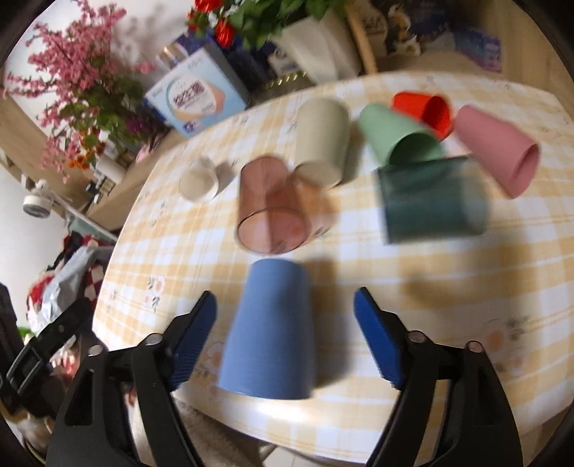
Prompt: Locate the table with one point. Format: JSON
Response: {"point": [448, 259]}

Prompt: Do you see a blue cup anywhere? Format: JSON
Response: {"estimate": true}

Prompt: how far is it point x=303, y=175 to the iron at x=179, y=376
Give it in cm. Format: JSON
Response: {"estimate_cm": null}

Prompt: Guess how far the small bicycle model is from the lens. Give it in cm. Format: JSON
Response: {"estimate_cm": null}

